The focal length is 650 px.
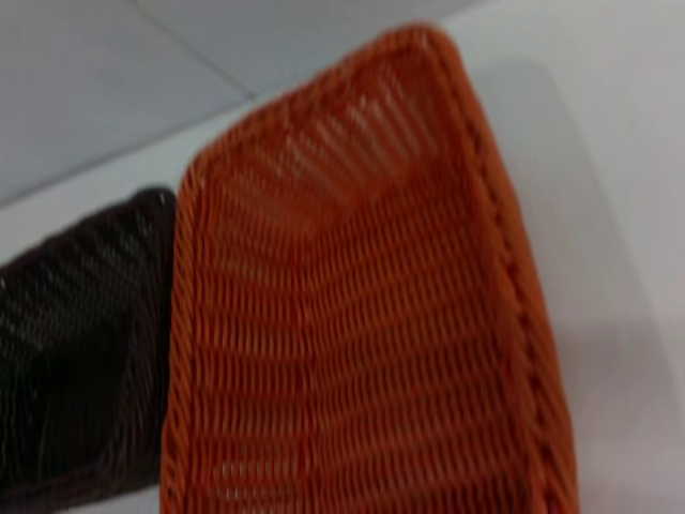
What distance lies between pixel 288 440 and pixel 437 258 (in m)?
0.13

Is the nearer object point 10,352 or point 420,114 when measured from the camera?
point 420,114

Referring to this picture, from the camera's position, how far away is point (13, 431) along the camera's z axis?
55.3cm

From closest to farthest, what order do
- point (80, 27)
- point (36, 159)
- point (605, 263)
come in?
point (605, 263) → point (80, 27) → point (36, 159)

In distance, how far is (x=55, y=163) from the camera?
2.050 ft

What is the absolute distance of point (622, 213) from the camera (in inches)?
12.49

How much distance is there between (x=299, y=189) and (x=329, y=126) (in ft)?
0.17

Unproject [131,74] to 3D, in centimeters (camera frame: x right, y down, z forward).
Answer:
(-16.5, -13.9, 49.4)

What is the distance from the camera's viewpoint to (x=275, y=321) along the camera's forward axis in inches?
15.67

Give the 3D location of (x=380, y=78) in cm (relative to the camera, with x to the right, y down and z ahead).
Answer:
(1.7, -9.7, 35.1)

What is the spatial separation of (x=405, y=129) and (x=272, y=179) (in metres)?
0.09

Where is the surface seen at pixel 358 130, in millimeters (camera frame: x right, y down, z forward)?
(5, -76, 381)

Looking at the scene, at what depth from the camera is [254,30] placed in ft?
1.46

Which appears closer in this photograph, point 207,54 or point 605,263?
point 605,263

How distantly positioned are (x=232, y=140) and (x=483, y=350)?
19.2 cm

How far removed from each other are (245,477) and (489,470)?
0.13 metres

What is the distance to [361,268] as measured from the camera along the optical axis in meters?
0.39

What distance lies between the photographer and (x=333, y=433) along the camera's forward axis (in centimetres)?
36.4

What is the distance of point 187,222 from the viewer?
0.38 m

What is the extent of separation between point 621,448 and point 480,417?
0.06m

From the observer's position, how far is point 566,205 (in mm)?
336

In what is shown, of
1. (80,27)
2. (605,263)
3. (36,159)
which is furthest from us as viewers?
(36,159)
